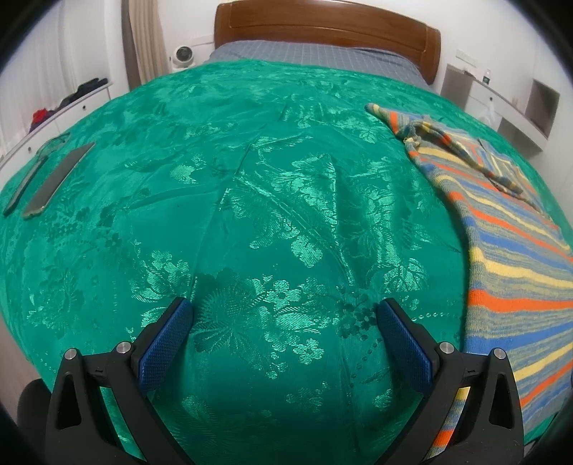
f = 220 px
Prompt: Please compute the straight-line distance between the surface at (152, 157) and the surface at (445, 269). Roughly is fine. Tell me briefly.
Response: The distance from the surface at (152, 157) to the surface at (445, 269) is 0.24 m.

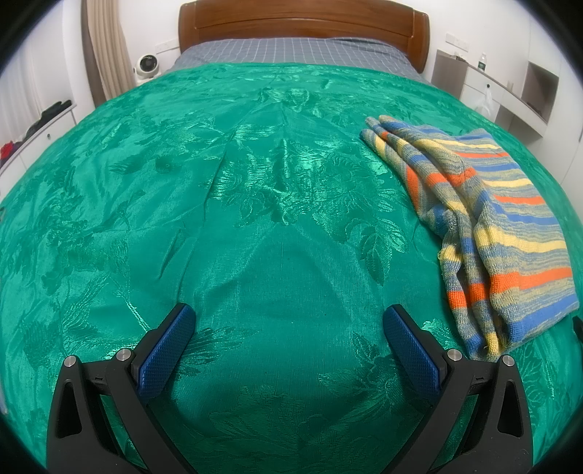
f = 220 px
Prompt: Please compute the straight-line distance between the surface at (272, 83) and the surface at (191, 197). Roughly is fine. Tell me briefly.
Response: The distance from the surface at (272, 83) to the surface at (191, 197) is 0.32 m.

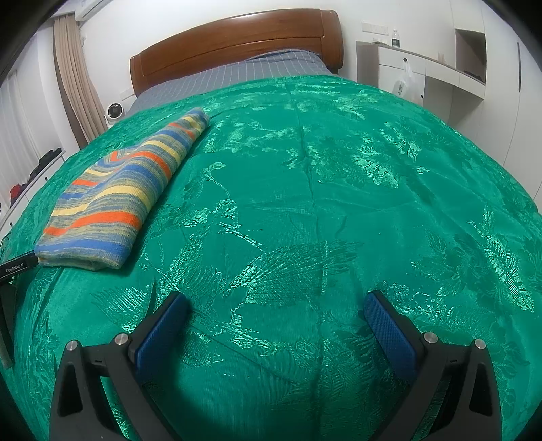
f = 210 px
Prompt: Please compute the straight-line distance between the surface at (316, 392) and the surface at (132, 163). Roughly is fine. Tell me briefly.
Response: The distance from the surface at (316, 392) to the surface at (132, 163) is 0.21 m.

